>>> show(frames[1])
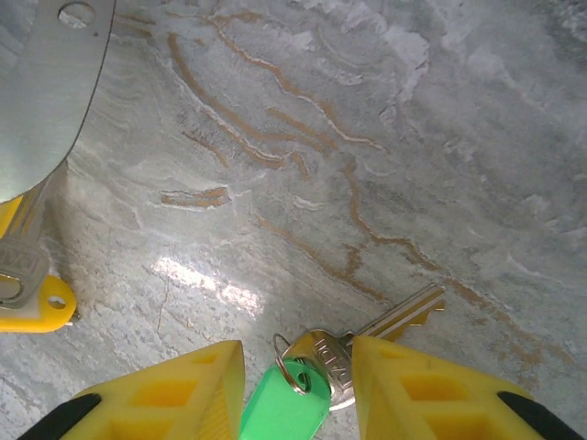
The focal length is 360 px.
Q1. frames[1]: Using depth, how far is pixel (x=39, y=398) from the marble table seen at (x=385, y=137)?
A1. about 16.4 centimetres

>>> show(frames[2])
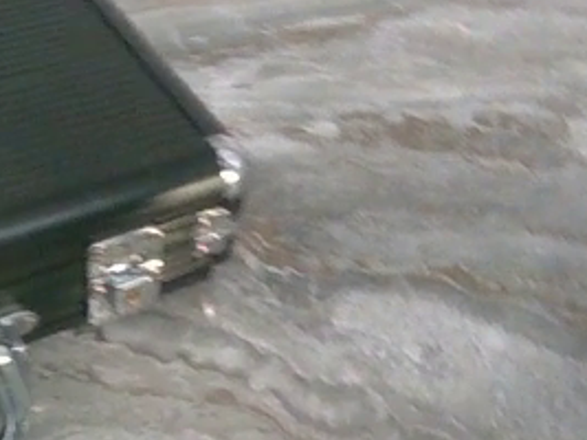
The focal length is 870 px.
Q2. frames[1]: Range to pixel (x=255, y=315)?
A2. about 11.2 centimetres

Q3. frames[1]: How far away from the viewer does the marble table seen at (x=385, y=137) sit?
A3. about 9.5 centimetres

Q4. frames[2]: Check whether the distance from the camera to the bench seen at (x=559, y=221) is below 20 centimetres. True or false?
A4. false

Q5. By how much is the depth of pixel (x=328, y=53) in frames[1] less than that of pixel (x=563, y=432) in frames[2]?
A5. 22.0 centimetres

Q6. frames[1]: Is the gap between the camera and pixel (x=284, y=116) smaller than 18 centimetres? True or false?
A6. true

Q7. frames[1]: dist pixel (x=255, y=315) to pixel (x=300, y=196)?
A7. about 4.0 centimetres

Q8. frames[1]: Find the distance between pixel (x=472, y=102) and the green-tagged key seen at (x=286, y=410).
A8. about 10.2 centimetres

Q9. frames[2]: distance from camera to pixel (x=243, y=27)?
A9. about 47.3 centimetres

